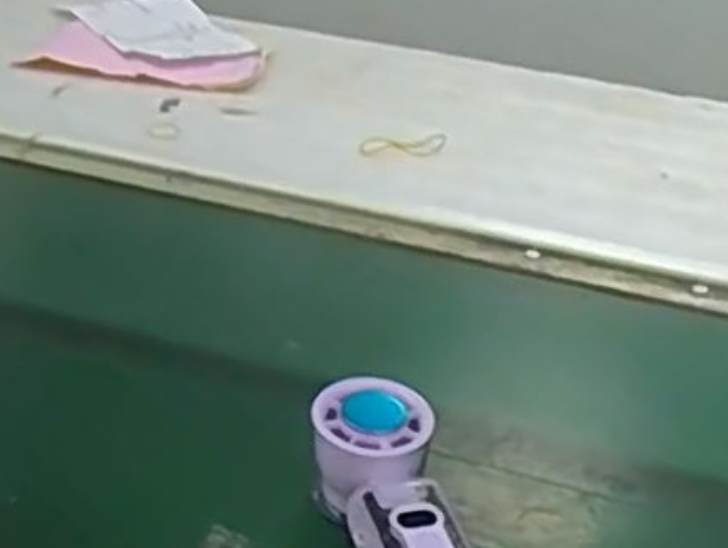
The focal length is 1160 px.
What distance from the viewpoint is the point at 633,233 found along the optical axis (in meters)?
0.90

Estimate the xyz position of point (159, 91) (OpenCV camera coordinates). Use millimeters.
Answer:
(-195, -174, 1101)

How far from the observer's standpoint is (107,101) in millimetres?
1056

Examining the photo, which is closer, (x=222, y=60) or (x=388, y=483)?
(x=388, y=483)

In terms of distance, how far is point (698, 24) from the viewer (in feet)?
7.01

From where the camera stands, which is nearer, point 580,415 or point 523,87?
point 580,415

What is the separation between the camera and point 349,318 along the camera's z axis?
876mm

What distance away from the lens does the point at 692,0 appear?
83.67 inches

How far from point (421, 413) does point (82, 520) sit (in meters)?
0.20

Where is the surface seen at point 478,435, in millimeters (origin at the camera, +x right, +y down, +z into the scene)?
(84, 118, 847)

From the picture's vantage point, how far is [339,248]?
889 mm

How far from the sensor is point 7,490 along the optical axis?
625mm

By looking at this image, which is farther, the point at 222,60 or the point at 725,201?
the point at 222,60

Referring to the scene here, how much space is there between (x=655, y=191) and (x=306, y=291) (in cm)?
29.9

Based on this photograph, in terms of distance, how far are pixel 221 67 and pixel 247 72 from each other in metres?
0.03

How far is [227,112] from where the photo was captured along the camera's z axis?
1.07 metres

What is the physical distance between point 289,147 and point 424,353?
0.25 meters

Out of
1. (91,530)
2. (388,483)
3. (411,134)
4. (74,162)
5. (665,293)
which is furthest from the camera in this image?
(411,134)

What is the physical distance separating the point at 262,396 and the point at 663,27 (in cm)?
169.8

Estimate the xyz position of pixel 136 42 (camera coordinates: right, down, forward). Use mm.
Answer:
(-240, -244, 1221)

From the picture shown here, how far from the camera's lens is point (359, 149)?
1002mm

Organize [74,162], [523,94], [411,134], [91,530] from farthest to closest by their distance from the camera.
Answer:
[523,94] > [411,134] > [74,162] > [91,530]

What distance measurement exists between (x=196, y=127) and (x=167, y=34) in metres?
0.26
